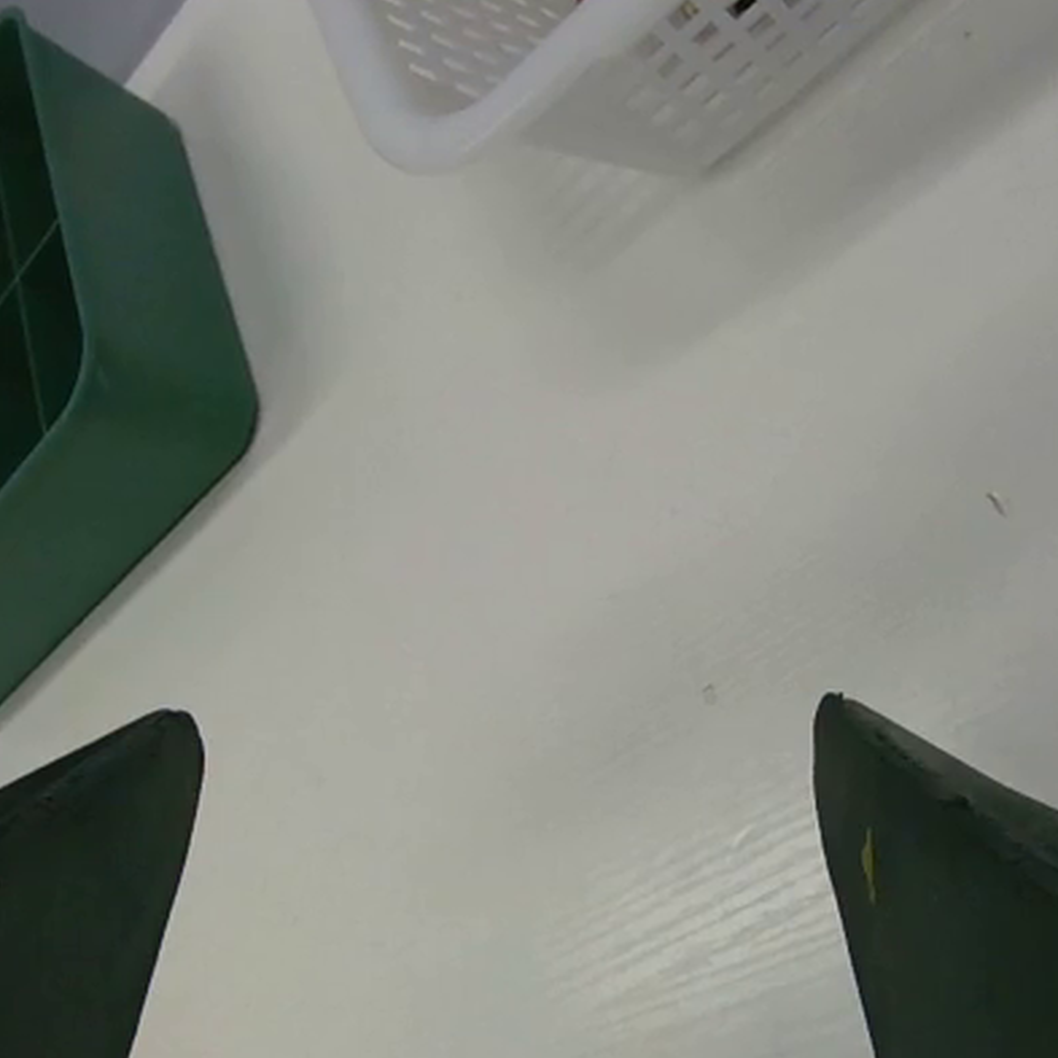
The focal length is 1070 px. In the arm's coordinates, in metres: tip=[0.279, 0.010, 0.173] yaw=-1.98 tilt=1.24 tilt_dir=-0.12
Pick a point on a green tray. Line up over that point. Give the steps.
Green tray: pixel (12, 394)
Where the gripper would land: (905, 788)
Offset right in the picture ~ -0.380 m
Offset up in the picture ~ 0.201 m
Picture right, in the arm's axes = (cos(yaw), sin(yaw)) = (cos(-1.98), sin(-1.98)) = (-0.398, -0.917)
Picture up, in the arm's axes = (-sin(yaw), cos(yaw)) = (0.917, -0.398)
Move = offset right * picture right + offset up * picture up = -0.380 * (-0.398, -0.917) + 0.201 * (0.917, -0.398) = (0.336, 0.268) m
New position = tip + move = (0.279, 0.010) + (0.336, 0.268) = (0.615, 0.278) m
Distance to move = sqrt(0.336**2 + 0.268**2) = 0.430 m
Already lined up (within 0.02 m)? 0.430 >= 0.02, so no
